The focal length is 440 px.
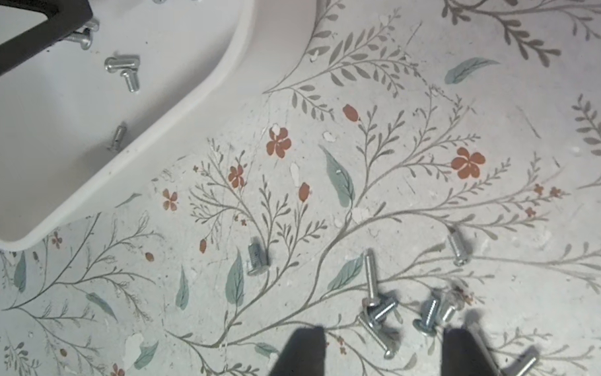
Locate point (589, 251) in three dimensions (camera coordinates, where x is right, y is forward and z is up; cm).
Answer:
(11.7, 16.9, -2.5)

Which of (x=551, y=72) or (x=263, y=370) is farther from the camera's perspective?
(x=263, y=370)

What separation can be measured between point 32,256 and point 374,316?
308mm

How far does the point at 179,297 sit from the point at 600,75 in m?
0.27

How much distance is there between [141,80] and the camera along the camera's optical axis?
0.30 m

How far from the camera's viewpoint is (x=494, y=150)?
0.18 meters

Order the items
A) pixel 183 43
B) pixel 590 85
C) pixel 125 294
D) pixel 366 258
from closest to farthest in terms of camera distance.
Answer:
pixel 590 85
pixel 366 258
pixel 183 43
pixel 125 294

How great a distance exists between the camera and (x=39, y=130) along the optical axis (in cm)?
33.8

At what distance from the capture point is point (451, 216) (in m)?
0.20

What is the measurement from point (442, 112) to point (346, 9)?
0.07 m

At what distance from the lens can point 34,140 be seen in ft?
1.10

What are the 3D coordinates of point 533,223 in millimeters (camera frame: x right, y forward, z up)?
(100, 180, -14)

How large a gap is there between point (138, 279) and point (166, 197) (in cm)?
6.2

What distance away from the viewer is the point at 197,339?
0.31m

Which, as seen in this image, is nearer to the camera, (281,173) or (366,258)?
(366,258)

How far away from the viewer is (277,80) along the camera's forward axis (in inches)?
9.46

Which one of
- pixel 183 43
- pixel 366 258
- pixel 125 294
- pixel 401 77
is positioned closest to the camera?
pixel 401 77

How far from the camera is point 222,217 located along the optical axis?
28.5cm

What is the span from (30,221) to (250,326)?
5.57 inches

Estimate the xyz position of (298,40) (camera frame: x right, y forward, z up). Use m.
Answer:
(0.000, 0.211, 0.067)

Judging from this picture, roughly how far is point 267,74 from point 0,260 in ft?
1.11

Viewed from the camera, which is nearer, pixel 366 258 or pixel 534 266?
pixel 534 266

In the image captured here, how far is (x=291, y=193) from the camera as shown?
252 mm
